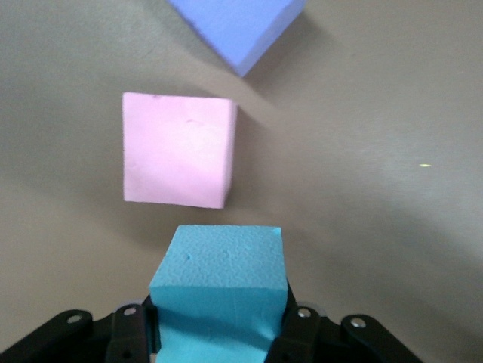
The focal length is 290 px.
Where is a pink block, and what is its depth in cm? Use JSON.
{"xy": [178, 138], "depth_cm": 16.4}
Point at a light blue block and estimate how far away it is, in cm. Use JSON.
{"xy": [219, 285], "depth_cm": 11.5}
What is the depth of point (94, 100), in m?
0.22
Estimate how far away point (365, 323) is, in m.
0.10
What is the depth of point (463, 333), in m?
0.26
